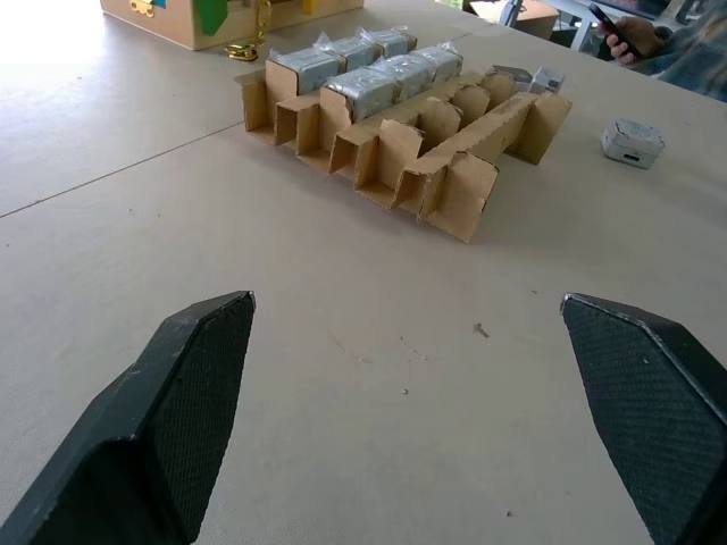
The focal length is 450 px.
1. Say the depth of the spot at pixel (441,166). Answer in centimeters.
23.7 centimeters
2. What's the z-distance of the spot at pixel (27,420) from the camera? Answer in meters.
0.141 meters
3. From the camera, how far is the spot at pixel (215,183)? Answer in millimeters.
252 millimeters
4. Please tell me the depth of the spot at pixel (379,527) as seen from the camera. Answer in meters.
0.139 meters
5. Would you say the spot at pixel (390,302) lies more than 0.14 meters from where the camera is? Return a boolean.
True
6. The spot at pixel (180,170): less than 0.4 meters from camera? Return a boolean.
True
